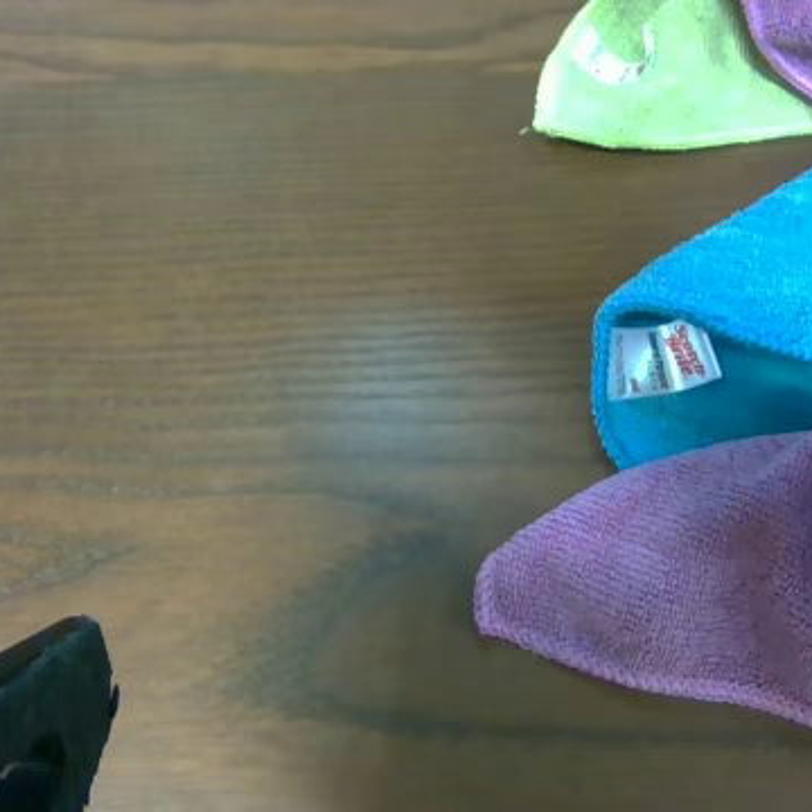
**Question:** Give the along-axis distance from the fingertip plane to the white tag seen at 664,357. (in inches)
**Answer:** 4.6 in.

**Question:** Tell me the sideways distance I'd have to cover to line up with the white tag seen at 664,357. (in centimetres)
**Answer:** Right by 5.7 cm.

